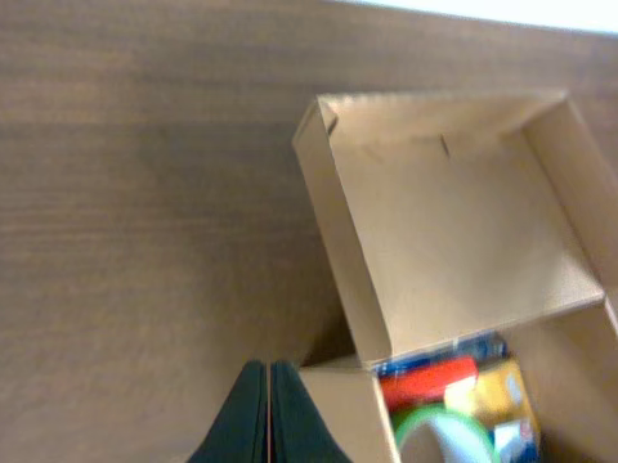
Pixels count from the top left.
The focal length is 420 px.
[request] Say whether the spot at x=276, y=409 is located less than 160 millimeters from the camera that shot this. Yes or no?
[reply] Yes.
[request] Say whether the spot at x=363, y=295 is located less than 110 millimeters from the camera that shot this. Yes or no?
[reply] No.
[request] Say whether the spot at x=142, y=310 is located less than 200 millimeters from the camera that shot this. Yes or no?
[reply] No.
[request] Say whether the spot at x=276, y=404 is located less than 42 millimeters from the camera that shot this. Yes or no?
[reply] No.
